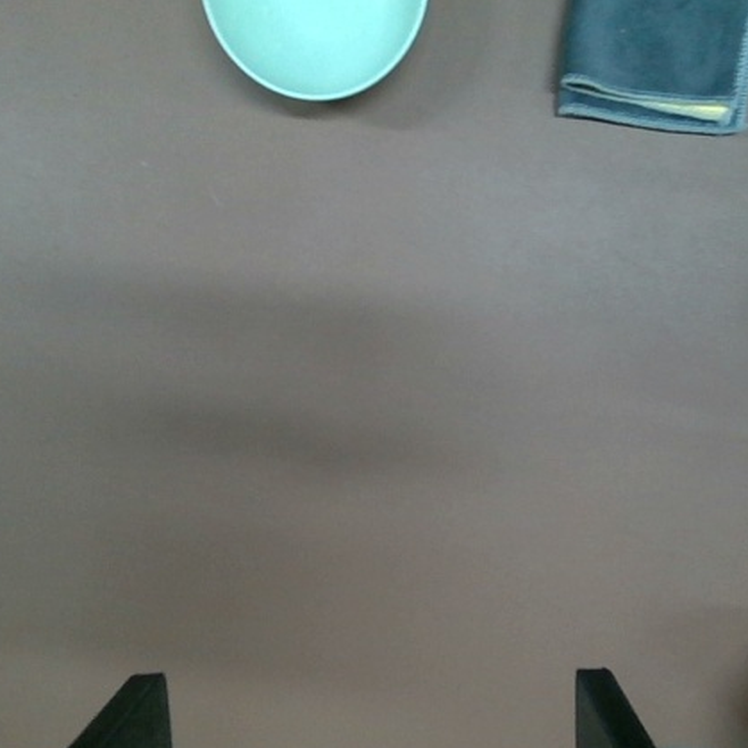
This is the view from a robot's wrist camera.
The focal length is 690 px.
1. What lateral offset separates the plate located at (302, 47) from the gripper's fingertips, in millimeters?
My estimate is 63 mm left.
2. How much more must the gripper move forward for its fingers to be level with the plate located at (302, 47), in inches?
The plate located at (302, 47): 12.6 in.
